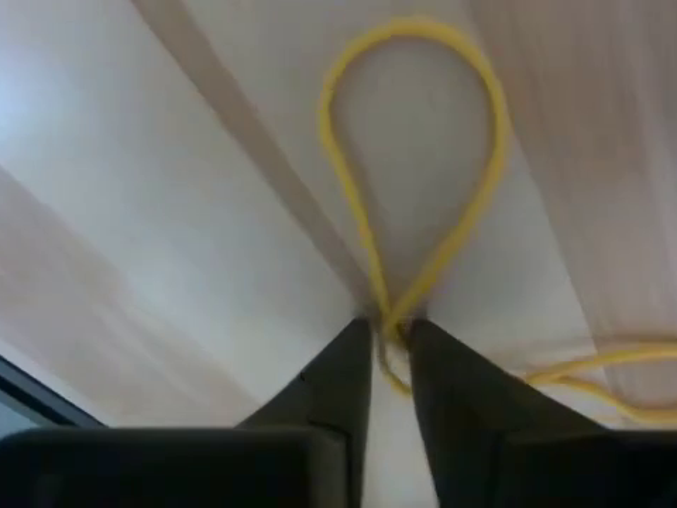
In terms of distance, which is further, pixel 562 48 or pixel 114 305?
pixel 114 305

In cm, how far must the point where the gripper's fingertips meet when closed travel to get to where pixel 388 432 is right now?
3.9

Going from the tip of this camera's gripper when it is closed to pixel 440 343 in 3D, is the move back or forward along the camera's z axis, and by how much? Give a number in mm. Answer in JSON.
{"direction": "back", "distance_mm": 19}

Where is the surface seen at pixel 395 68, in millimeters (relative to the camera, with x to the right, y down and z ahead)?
(9, -29, 72)

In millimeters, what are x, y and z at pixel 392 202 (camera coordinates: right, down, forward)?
(10, -10, 87)

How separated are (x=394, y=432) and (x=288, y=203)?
3.10 inches

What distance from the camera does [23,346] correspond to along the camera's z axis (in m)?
0.113

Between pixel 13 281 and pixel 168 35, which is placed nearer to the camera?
pixel 168 35

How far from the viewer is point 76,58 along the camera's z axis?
0.243ft

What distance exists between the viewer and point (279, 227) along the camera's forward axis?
9.1 cm

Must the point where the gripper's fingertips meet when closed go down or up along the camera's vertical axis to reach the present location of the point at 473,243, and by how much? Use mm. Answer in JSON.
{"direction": "up", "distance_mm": 22}

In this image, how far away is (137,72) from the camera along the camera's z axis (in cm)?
7.5

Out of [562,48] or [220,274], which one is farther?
[220,274]

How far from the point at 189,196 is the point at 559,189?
0.226 ft

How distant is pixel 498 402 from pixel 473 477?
1.2 cm

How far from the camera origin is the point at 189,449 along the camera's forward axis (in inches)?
1.41

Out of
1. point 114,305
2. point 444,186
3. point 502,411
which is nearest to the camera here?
point 502,411

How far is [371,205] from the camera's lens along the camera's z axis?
8.7cm

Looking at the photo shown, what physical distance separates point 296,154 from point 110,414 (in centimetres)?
9.8

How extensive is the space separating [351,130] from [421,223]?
0.023m

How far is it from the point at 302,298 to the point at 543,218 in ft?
0.171

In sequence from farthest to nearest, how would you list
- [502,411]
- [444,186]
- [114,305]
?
[114,305] > [444,186] > [502,411]

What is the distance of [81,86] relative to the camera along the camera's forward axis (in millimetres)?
77

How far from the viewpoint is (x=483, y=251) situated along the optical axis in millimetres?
92

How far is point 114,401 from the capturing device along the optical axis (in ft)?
0.411

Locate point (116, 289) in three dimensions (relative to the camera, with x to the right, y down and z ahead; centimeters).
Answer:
(-4.9, 0.8, 10.1)

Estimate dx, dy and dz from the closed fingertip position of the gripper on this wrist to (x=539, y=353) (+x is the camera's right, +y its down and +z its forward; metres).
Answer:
(0.036, 0.005, 0.001)
